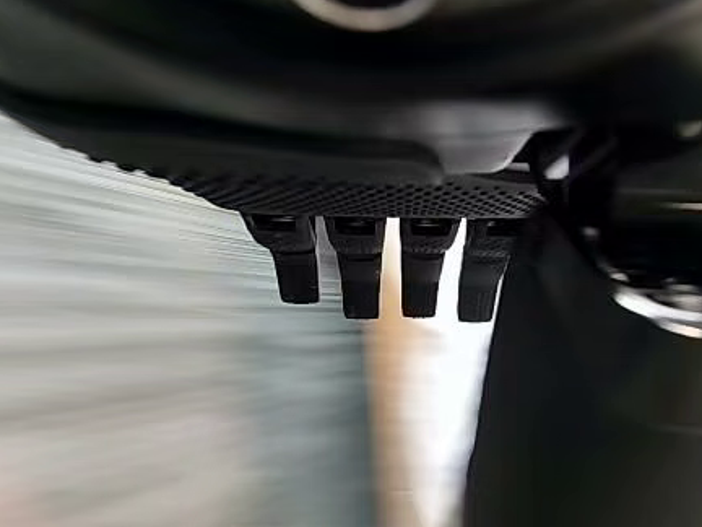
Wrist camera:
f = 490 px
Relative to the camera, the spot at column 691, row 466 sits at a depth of 7.1 centimeters.
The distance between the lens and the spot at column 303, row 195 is 8.5 centimeters.
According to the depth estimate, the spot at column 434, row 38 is 5.1 centimeters from the camera.
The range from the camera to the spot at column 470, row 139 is 6.3 centimeters.
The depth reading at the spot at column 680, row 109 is 5.1 centimeters.
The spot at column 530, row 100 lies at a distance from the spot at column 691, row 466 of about 6.3 centimeters.
